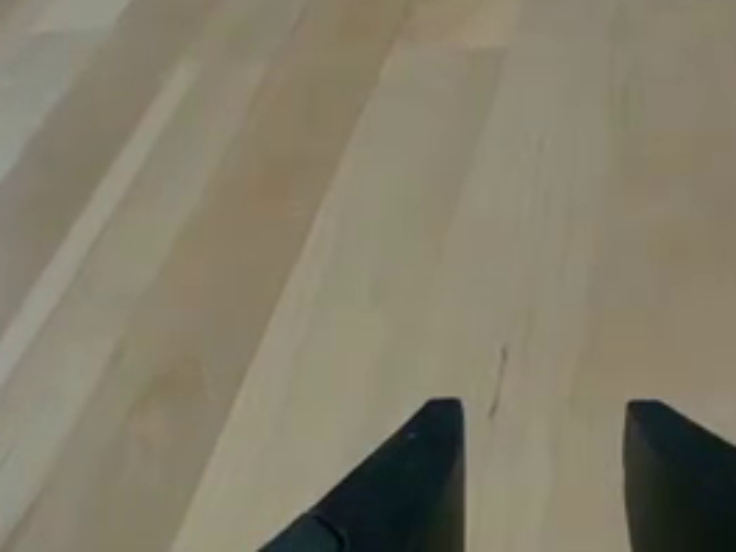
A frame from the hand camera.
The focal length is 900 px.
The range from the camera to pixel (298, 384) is ten inches.
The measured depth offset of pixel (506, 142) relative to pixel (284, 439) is two inches.
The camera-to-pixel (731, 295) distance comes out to nine inches.
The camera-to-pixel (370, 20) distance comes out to fourteen inches.
